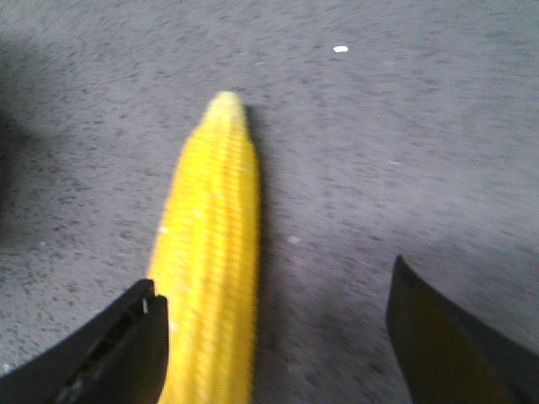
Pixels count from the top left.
How far should you strafe to line up with the yellow corn at x=203, y=265?
=> 31mm left
How far into the scene is the yellow corn at x=203, y=265, counting from the camera?
=> approximately 180mm
